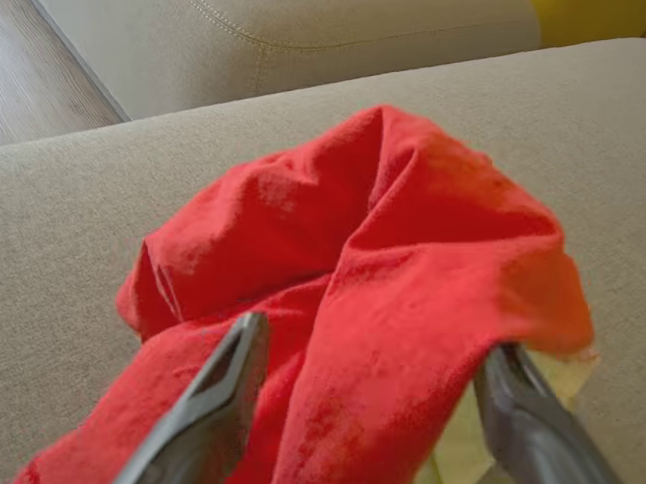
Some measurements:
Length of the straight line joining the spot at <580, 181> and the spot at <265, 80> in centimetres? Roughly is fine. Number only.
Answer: 30
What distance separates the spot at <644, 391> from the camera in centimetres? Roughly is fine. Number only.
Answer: 22
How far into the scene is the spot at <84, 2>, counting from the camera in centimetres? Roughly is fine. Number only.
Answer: 75
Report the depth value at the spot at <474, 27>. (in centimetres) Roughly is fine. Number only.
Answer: 53
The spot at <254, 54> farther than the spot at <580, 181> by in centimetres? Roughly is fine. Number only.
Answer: 16
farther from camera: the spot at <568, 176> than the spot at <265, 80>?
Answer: No
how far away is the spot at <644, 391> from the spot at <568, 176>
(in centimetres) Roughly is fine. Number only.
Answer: 15
